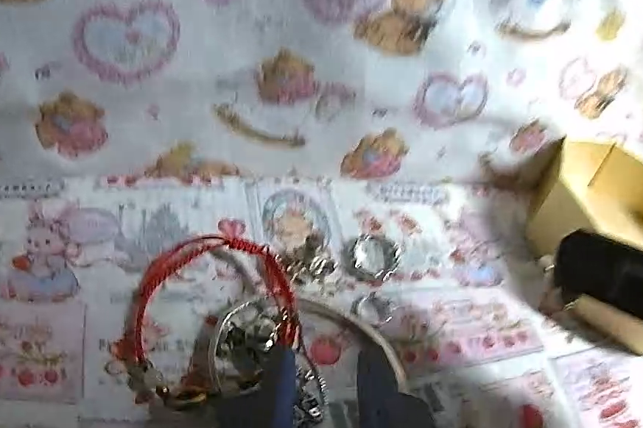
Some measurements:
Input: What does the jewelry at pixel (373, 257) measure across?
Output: 0.022 m
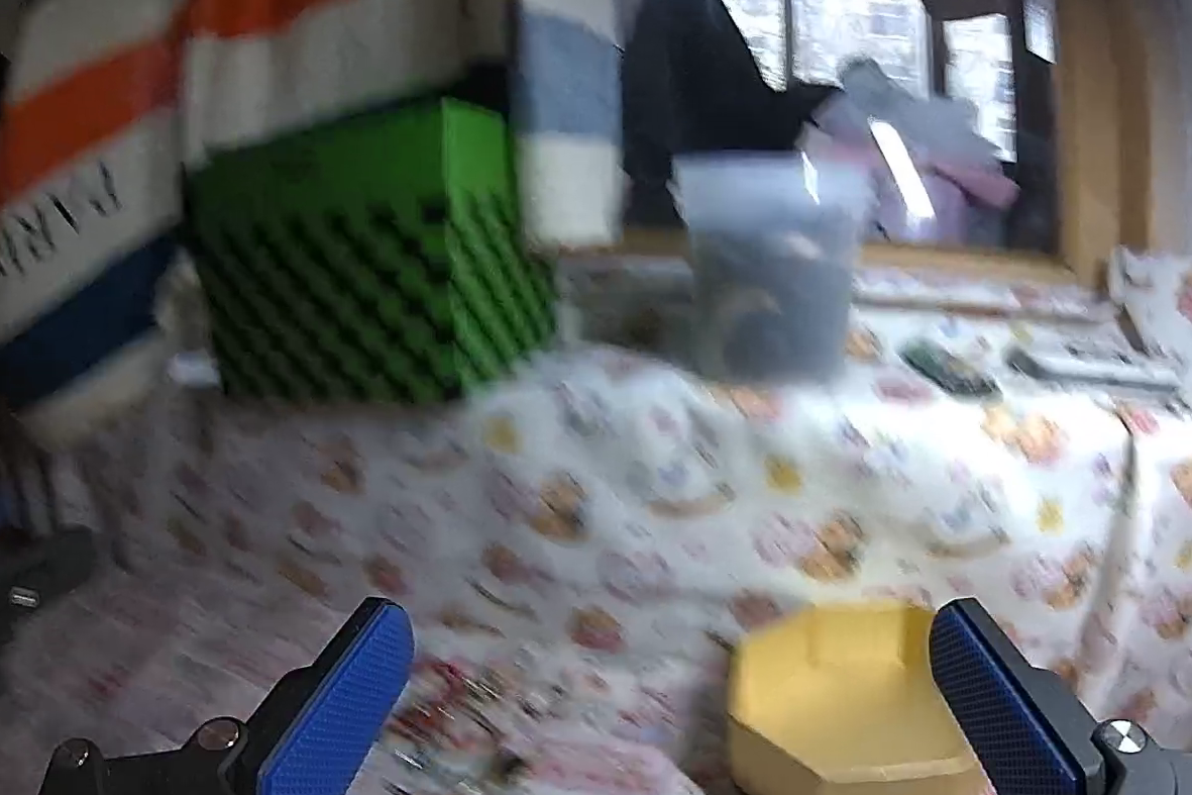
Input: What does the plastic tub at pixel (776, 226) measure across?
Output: 0.074 m
